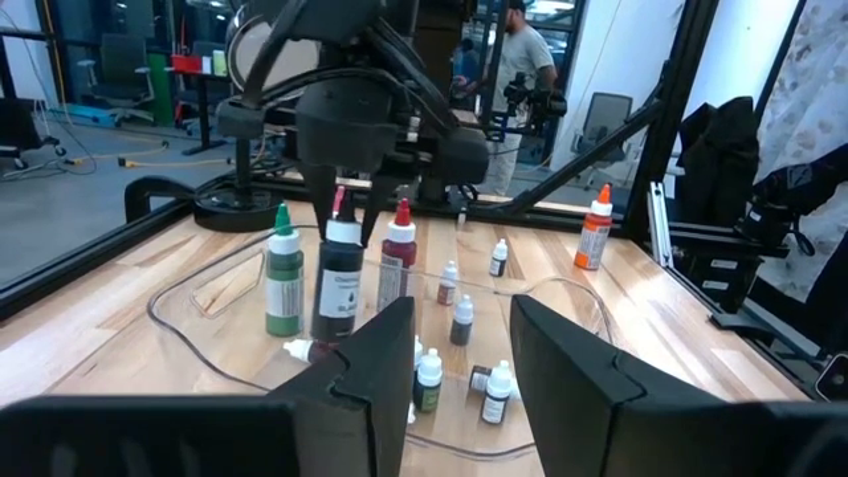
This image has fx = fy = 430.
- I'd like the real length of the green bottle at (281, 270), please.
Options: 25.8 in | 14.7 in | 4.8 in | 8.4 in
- 4.8 in
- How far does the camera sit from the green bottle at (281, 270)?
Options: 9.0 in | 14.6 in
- 14.6 in
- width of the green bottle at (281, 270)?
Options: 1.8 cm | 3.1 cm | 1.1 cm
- 3.1 cm
